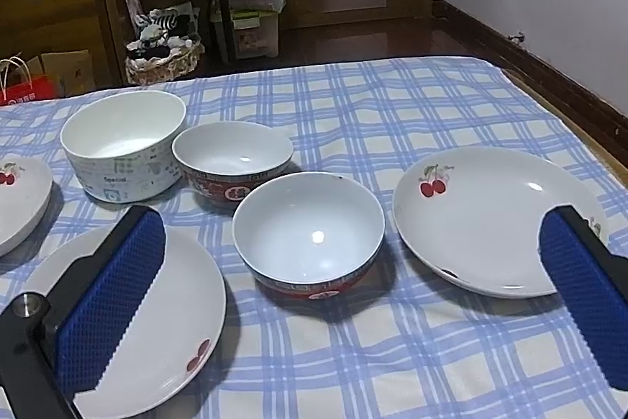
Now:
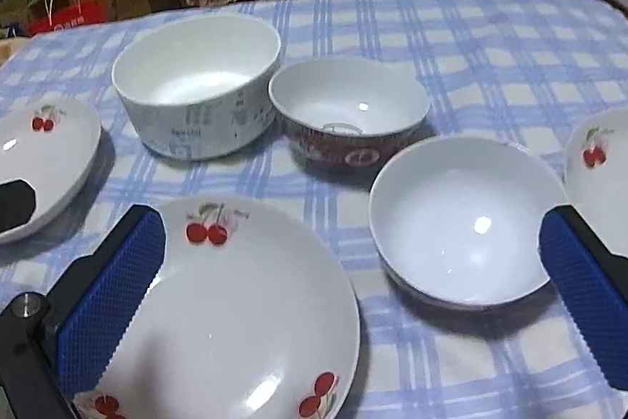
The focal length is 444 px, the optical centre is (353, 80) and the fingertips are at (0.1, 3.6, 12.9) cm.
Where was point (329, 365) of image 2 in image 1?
[206, 335]
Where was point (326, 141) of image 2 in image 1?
[210, 180]
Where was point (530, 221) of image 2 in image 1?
[358, 233]
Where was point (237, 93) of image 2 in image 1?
[150, 149]
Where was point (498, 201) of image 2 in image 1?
[331, 219]
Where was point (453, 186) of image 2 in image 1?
[296, 208]
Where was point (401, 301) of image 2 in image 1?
[263, 293]
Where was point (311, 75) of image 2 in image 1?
[205, 135]
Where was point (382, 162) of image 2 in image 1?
[246, 194]
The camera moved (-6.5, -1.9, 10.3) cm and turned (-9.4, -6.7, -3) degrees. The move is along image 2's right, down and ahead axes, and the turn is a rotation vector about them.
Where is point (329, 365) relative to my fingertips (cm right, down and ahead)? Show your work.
In image 1: (206, 335)
Lens distortion: significant, but it mostly cancels in the depth
With the camera's turn undone = (206, 335) rotated by (9.4, 6.7, 3) degrees = (260, 234)
Parallax in y = 234 - 365 = -131 px
Pixels from centre = 234 - 80 = 154 px
Depth = (focal length * move down - pixels from centre * move ahead) / parallax = (444 * (-1.9) - 154 * 10.3) / (-131) = (-843.6 - 1586.2) / (-131) = -2429.8 / (-131) = 18.5 cm
Right of the camera ~ -1.2 cm
Down from the camera ~ 14.0 cm
From the fingertips = (right, down, depth) - fingertips = (-1.2, 14.0, 18.5) - (0.1, 3.6, 12.9) = (-1.3, 10.4, 5.6) cm
Is that point where the fingertips would close? no
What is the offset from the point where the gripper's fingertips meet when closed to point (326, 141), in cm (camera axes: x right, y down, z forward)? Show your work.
In image 1: (210, 180)
Lens distortion: too large to triangulate
Estimated depth ~ 27.2 cm
Right of the camera = (x - centre x) * depth / focal length = (326 - 353) * 27.2 / 444 = -1.7 cm
Down from the camera = (y - centre y) * depth / focal length = (141 - 80) * 27.2 / 444 = 3.7 cm
From the fingertips = (right, down, depth) - fingertips = (-1.7, 3.7, 27.2) - (0.1, 3.6, 12.9) = (-1.8, 0.1, 14.3) cm
Is that point where the fingertips would close? no
